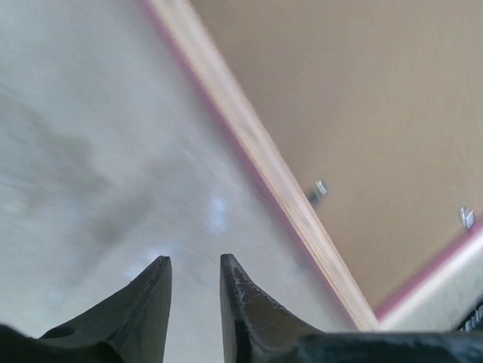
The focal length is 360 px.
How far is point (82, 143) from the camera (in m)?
0.171
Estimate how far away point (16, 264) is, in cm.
17.7
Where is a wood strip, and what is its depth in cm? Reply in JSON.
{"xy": [237, 112], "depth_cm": 19.0}
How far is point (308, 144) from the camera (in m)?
0.209
